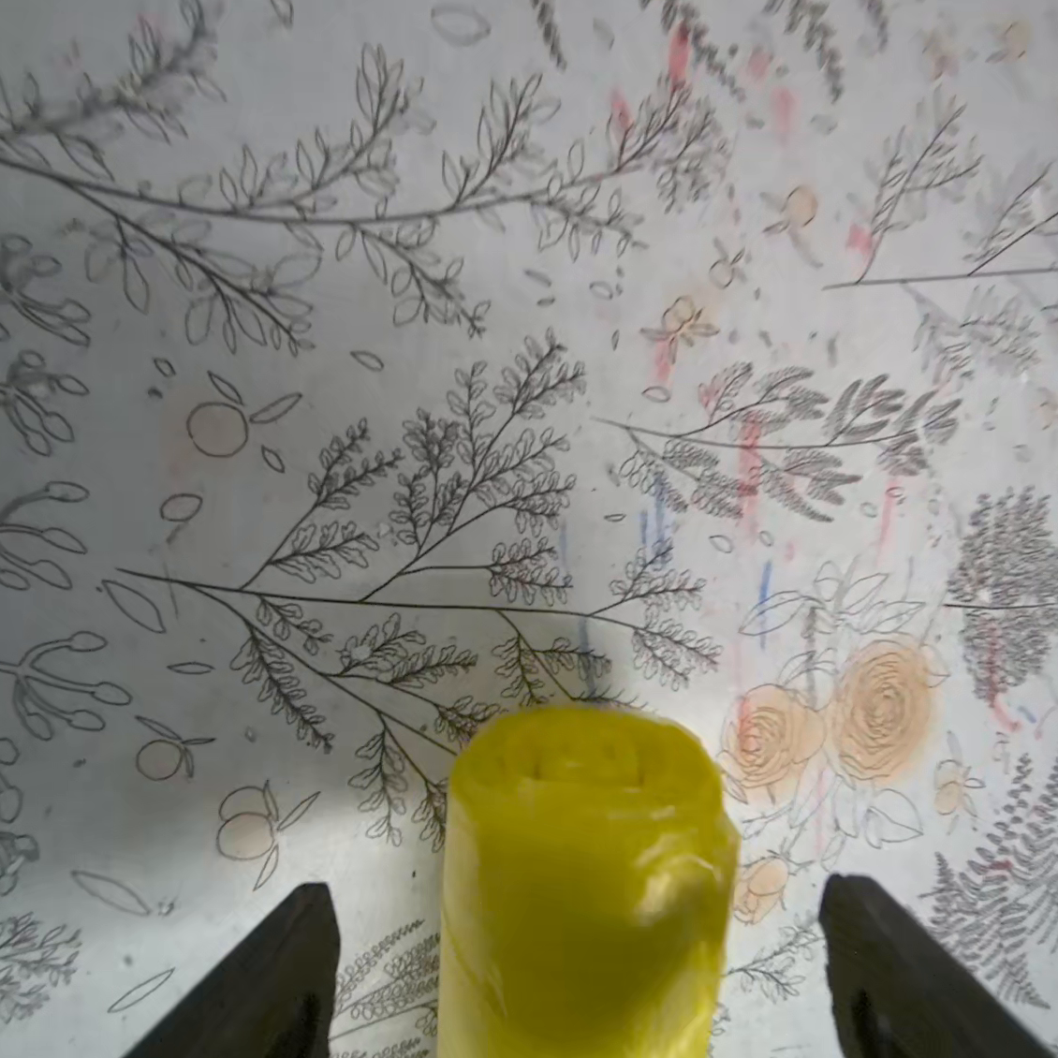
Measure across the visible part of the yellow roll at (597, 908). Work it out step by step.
Actual span ~ 4.4 cm
Opposite edges: (442, 904), (728, 912)
Span in pixels = sqrt((728 - 442)**2 + (912 - 904)**2) = 286 px
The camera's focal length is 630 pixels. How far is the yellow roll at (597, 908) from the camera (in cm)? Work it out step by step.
Distance from the camera = focal length * actual span / span in pixels = 630 * 4.4 / 286 = 9.7 cm
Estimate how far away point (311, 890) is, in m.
0.090
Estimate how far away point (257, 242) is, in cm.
10.8
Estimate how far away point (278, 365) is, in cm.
11.2
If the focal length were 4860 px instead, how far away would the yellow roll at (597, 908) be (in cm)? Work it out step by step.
Distance from the camera = focal length * actual span / span in pixels = 4860 * 4.4 / 286 = 74.8 cm
